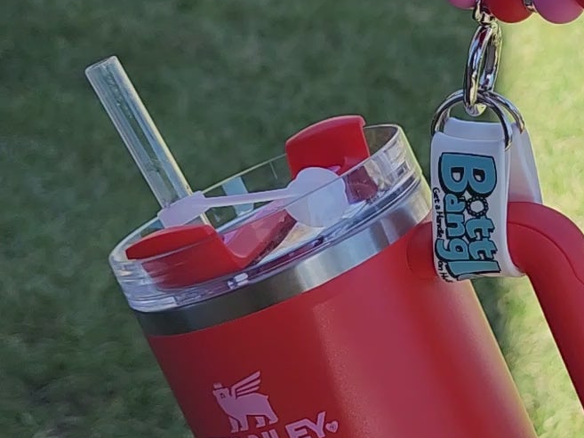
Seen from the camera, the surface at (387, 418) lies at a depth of 0.578m.
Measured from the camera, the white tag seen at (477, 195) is 0.559m away.
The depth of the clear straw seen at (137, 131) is 0.619m.
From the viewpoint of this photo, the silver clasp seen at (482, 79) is 0.576m away.
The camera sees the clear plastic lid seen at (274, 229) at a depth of 0.586m.
